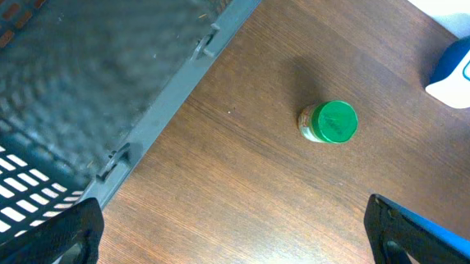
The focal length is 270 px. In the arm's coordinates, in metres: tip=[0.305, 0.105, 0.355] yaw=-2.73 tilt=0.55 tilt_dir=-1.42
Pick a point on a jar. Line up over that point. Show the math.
Jar: at (329, 121)
Spot straight below the gripper: (201, 151)
Offset right in the image ≈ 0.189 m
Offset up in the image ≈ 0.051 m
Image right, in the arm's axes = (cos(yaw), sin(yaw)) = (cos(-2.73), sin(-2.73)) = (-0.916, -0.400)
Image up, in the arm's axes = (-sin(yaw), cos(yaw)) = (0.400, -0.916)
Move = offset right * image right + offset up * image up = 0.189 * (-0.916, -0.400) + 0.051 * (0.400, -0.916) = (-0.153, -0.122) m
New position = tip + move = (0.305, 0.105) + (-0.153, -0.122) = (0.152, -0.017) m
Length of the move = sqrt((-0.153)^2 + (-0.122)^2) = 0.196 m
Already lined up (within 0.02 m)? 0.196 >= 0.02, so no
